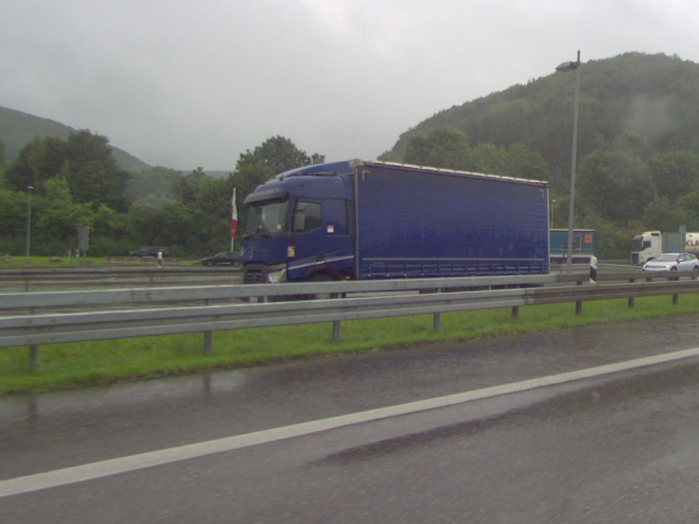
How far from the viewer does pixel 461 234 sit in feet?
64.7

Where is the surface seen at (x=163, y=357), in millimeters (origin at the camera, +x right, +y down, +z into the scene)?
(-2267, 1126, 8364)

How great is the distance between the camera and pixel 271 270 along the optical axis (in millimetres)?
16710

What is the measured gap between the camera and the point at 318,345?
9.11 metres

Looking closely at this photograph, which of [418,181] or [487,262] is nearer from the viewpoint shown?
[418,181]

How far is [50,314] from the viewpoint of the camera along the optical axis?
7432 millimetres

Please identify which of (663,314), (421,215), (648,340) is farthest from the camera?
(421,215)

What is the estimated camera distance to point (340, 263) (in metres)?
17.3

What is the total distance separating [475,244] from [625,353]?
37.8 feet

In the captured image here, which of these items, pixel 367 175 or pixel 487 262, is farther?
pixel 487 262

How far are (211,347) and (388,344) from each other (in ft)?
8.91

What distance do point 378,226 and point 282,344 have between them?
356 inches

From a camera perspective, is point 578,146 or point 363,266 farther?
point 578,146

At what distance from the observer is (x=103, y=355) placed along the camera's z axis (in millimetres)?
8183

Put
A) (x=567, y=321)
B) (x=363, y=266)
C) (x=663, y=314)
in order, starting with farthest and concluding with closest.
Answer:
(x=363, y=266), (x=663, y=314), (x=567, y=321)

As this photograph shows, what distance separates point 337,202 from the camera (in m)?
17.4

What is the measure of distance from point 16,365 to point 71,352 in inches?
79.4

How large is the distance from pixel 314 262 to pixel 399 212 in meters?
3.10

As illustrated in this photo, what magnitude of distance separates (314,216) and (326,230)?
47cm

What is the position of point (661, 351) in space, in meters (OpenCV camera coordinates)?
(4.47, 1.23, 8.91)

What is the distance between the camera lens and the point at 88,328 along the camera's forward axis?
7698 mm

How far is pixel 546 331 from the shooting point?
37.5 ft

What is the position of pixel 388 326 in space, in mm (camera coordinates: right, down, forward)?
(640, 1001, 10516)
